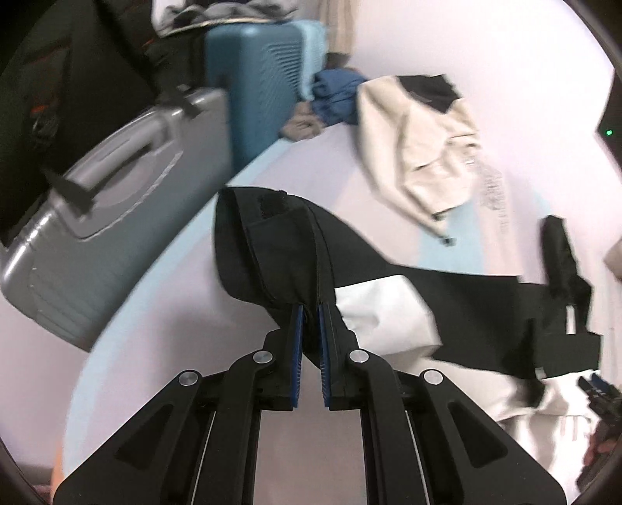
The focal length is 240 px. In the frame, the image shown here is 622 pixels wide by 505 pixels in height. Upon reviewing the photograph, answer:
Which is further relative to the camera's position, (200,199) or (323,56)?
(323,56)

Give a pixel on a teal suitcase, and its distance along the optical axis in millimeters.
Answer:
(257, 86), 327 millimeters

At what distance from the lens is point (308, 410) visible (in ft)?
0.61

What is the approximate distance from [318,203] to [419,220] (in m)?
0.17

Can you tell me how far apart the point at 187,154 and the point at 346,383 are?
33.5 centimetres

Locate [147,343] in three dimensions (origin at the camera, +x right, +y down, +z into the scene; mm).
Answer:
(-167, 93, 194)

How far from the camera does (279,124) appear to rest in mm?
457

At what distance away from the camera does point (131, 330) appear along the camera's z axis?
0.657 ft

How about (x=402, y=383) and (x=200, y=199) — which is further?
(x=200, y=199)

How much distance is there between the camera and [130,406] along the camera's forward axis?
5.81 inches

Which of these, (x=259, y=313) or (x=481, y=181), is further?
(x=481, y=181)

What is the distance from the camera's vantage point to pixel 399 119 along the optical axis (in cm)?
43.8

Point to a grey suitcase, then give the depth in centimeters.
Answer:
(117, 202), 20.2 centimeters

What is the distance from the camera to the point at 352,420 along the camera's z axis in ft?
0.60

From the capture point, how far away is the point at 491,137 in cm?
54.6

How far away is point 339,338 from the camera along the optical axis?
8.5 centimetres

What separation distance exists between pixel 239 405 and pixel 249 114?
433mm

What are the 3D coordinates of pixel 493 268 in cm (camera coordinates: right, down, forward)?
(34.6, 2.5, 34.8)

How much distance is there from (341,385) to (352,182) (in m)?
0.37
